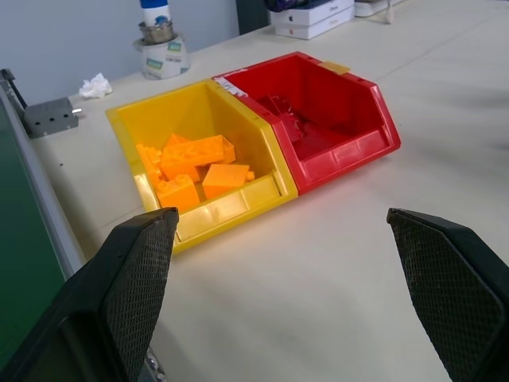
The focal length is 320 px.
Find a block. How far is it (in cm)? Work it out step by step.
Location: (225, 178)
Endpoints: (203, 185), (248, 167)
Size in pixels = sqrt((248 - 203)^2 + (185 - 167)^2) = 48 px
True size: about 4.4 cm
Distance from the camera = focal length * true size / size in pixels = 320 * 4.4 / 48 = 29.3 cm
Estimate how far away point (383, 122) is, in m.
0.30
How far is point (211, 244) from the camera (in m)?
0.26
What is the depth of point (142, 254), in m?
0.07
